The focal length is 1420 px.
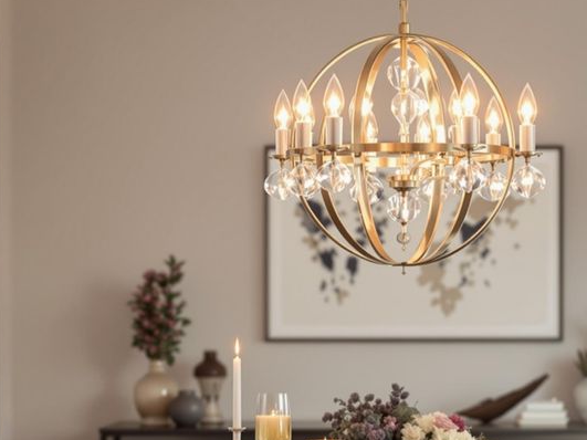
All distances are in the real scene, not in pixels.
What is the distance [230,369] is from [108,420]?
0.49 metres

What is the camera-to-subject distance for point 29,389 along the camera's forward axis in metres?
5.39

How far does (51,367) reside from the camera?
17.7ft

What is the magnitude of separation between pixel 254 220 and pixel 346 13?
85 centimetres

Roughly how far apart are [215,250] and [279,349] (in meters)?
0.44

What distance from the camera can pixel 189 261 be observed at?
5.36 meters

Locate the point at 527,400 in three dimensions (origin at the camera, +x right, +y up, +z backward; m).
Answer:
(0.87, -0.68, -5.26)

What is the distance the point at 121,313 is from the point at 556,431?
1.68m

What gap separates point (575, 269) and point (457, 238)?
0.46 metres

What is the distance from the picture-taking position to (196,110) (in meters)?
5.38

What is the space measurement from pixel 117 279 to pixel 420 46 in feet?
8.97

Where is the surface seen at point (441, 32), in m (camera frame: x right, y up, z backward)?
(0.56, 0.70, -5.32)

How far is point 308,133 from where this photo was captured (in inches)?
105

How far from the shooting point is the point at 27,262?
541 centimetres

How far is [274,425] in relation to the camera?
273 centimetres

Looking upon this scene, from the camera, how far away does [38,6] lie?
5451 mm

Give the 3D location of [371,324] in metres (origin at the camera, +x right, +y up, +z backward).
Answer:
(0.29, -0.39, -5.27)

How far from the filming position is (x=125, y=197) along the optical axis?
5.40 metres
